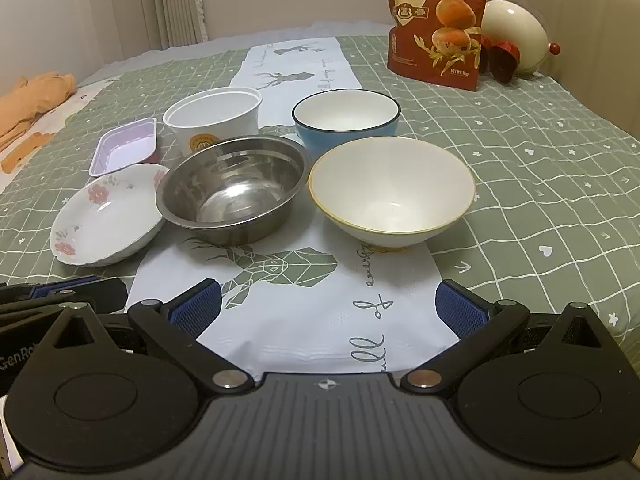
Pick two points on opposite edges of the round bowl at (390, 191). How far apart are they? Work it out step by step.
Actual size ≈ 14.5 cm
Edges: (310, 192), (474, 192)
Apparent size = 474 − 310 = 164 px
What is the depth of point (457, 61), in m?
0.626
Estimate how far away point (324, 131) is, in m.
0.371
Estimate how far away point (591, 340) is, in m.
0.060
